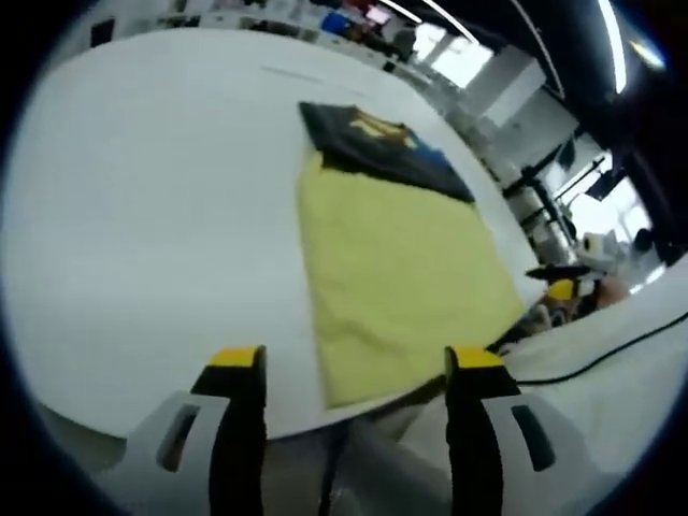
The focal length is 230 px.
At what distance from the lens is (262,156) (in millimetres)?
209

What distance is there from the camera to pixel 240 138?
0.207m

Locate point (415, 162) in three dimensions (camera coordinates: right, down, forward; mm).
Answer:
(103, -149, 352)

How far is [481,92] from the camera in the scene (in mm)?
2935

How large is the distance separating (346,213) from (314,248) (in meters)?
0.057

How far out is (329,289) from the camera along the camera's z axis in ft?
0.561

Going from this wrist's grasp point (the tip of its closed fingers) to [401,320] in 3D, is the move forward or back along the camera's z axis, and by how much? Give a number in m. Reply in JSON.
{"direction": "forward", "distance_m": 0.064}

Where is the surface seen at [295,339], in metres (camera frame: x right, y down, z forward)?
(-0.039, 0.057, 0.140)

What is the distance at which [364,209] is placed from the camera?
0.237 meters

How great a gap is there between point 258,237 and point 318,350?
9.4 centimetres

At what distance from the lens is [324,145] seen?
0.769 feet

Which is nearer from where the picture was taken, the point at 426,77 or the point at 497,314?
the point at 497,314

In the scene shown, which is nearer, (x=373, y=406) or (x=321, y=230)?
(x=373, y=406)

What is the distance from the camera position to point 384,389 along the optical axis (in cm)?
14.8

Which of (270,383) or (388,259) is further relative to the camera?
(388,259)

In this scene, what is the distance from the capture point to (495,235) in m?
0.405

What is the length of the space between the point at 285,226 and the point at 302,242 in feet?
0.065

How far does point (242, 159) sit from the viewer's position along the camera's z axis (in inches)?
7.61

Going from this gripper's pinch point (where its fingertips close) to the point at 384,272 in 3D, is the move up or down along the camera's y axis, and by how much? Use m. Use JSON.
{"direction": "up", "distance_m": 0.032}

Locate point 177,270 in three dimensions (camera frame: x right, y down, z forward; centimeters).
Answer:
(-11.8, 1.2, 12.0)

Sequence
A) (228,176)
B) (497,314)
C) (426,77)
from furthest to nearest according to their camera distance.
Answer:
(426,77), (497,314), (228,176)

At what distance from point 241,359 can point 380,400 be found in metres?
0.110

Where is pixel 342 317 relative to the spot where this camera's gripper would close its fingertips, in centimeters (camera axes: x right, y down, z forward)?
(-0.6, -0.2, 4.0)

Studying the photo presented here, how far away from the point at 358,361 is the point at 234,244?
4.86 inches

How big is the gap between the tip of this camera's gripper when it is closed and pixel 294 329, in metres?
0.042

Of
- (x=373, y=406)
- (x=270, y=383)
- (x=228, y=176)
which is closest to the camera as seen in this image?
(x=270, y=383)

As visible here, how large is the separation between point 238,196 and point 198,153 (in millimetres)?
74
